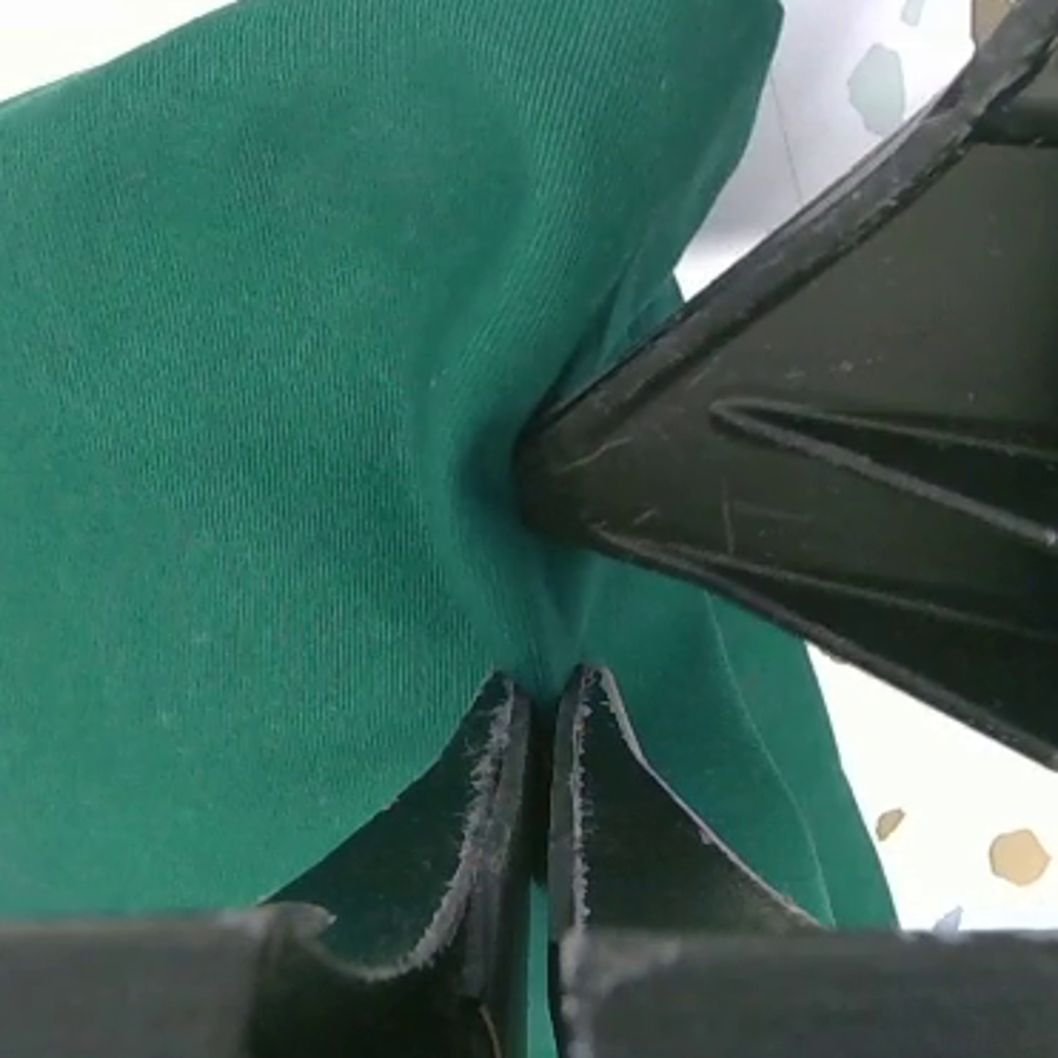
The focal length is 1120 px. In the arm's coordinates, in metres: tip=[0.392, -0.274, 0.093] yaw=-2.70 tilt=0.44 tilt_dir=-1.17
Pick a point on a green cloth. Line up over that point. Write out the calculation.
Green cloth: pixel (109, 400)
Where the gripper would land: (559, 639)
Gap right in the picture ≈ -0.058 m
Gap up in the picture ≈ 0.035 m
Picture right, in the arm's axes = (cos(yaw), sin(yaw)) = (cos(-2.70), sin(-2.70)) = (-0.904, -0.427)
Picture up, in the arm's axes = (-sin(yaw), cos(yaw)) = (0.427, -0.904)
Move = gap right × picture right + gap up × picture up = -0.058 × (-0.904, -0.427) + 0.035 × (0.427, -0.904) = (0.067, -0.007) m
New position = tip + move = (0.392, -0.274) + (0.067, -0.007) = (0.459, -0.281) m
Distance to move = √(0.067² + (-0.007)²) = 0.067 m
Lined up already (within 0.02 m)? 0.067 ≥ 0.02, so no
